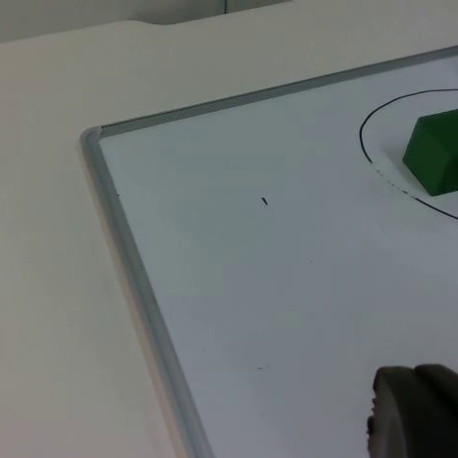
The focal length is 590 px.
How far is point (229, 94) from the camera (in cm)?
62.9
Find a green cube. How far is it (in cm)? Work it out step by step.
Location: (448, 151)
Endpoints: (438, 113), (455, 191)
Span in the image = sqrt((455 - 438)^2 + (191 - 113)^2) = 80 px
Actual span: about 6.8 cm
Distance from the camera = focal length * actual span / span in the image = 590 * 6.8 / 80 = 50.1 cm
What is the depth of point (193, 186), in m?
0.54
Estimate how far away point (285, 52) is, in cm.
68.1
